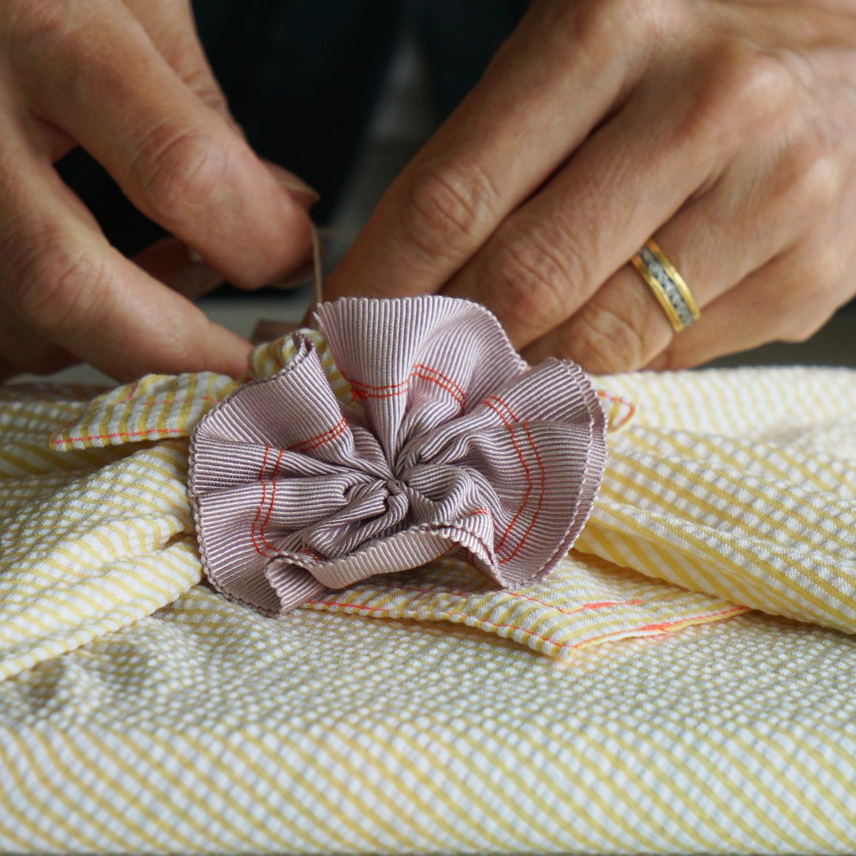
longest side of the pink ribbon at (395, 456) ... 7.2 cm
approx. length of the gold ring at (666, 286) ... 2.0 cm
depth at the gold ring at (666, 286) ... 31.5 cm
